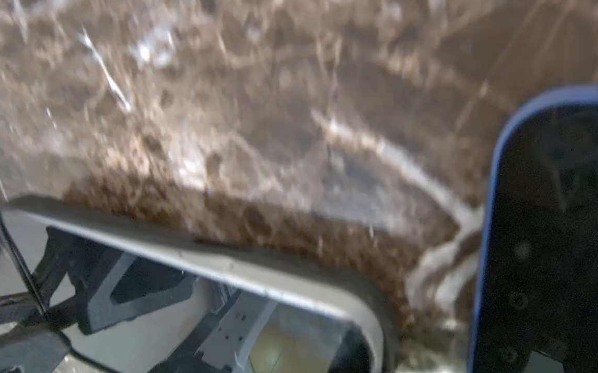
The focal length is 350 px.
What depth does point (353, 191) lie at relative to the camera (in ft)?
0.290

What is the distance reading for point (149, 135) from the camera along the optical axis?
120 mm

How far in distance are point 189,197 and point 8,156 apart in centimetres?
9.4

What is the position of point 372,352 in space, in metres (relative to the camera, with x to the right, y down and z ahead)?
(0.019, 0.039, 0.083)

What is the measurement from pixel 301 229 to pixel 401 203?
0.031 metres

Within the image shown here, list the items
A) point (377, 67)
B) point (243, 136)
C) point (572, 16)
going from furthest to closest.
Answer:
point (243, 136) > point (377, 67) > point (572, 16)

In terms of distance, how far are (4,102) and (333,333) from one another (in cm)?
14.7

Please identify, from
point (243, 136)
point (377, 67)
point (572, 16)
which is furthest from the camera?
point (243, 136)

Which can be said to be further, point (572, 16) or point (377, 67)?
point (377, 67)

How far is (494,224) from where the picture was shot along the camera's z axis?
6.3 cm

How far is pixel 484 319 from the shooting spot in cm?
6.9

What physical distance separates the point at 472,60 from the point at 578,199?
0.032 meters

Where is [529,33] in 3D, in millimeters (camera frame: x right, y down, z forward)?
(43, -27, 60)

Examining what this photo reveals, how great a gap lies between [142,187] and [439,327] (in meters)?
0.104

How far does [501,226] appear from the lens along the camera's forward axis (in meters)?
0.062

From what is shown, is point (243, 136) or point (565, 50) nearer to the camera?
point (565, 50)

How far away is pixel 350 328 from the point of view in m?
0.085

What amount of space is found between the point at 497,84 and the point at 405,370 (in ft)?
0.252

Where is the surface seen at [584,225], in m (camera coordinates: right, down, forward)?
(0.052, 0.006, 0.055)

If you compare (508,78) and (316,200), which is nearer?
(508,78)

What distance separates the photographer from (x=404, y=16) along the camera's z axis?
2.80 inches

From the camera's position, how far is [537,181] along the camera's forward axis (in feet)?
0.188

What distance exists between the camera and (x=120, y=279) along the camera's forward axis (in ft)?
0.435
